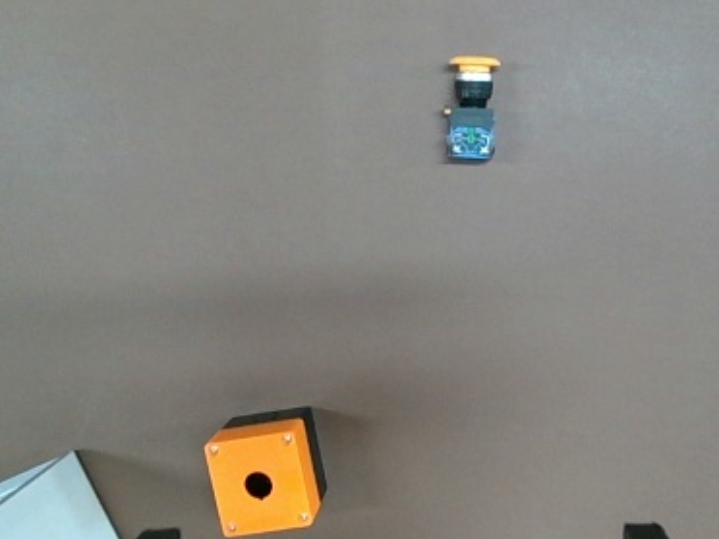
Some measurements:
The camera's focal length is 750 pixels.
distance camera to the surface at 219,333: 64 centimeters
the surface at 470,292 depth: 61 centimeters
the surface at 300,422 to the surface at 470,292 straight line: 17 centimeters
camera depth of the surface at 136,516: 67 centimeters
measured depth of the surface at 300,422: 61 centimeters
depth reading for the surface at 213,273: 64 centimeters
camera depth of the surface at 93,304: 65 centimeters
the surface at 258,35 distance from lens: 60 centimeters
